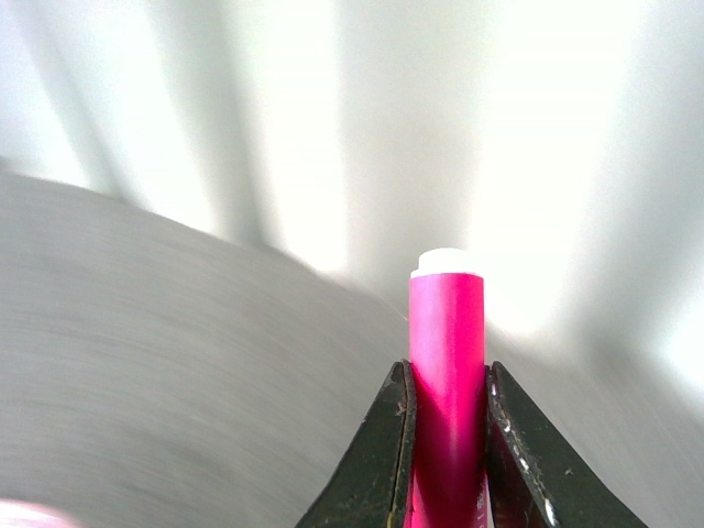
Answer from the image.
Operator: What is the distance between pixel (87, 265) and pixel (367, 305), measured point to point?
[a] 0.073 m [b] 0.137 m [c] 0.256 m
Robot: c
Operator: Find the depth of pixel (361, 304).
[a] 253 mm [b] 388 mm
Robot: b
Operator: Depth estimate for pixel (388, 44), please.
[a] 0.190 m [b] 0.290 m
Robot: b
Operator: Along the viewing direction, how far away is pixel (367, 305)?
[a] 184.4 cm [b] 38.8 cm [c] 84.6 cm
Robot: b
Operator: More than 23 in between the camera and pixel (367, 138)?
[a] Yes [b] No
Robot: b
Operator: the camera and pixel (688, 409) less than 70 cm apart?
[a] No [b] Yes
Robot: b
